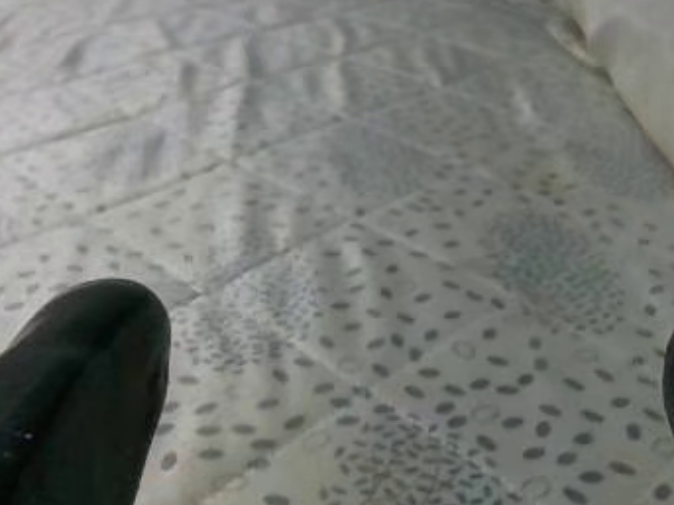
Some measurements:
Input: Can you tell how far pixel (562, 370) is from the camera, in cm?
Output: 31.9 centimeters.
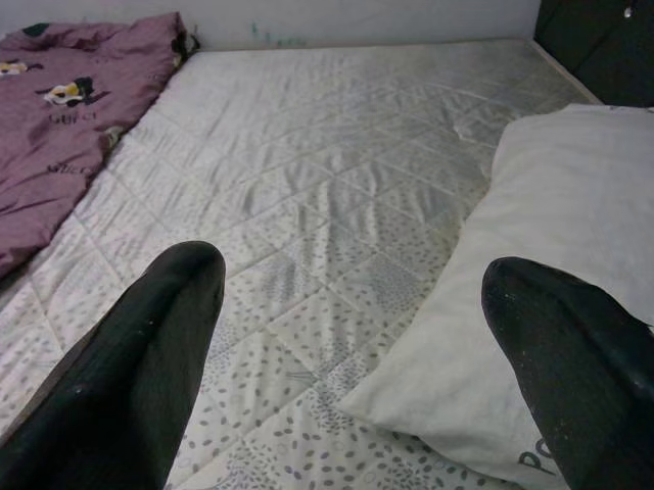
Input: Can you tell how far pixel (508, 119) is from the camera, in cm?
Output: 86.6 centimeters.
